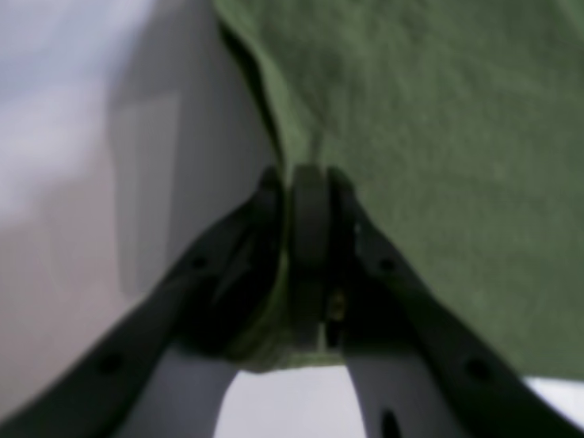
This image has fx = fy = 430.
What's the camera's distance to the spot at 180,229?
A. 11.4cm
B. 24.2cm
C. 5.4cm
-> A. 11.4cm
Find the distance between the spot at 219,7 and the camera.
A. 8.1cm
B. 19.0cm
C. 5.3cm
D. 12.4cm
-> D. 12.4cm
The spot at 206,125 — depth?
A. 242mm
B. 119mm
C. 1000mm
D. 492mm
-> B. 119mm
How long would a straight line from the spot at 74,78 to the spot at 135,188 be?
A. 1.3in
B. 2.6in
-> A. 1.3in
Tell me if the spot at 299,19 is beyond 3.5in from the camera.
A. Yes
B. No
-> A. Yes
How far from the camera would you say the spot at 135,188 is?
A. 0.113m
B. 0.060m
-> A. 0.113m
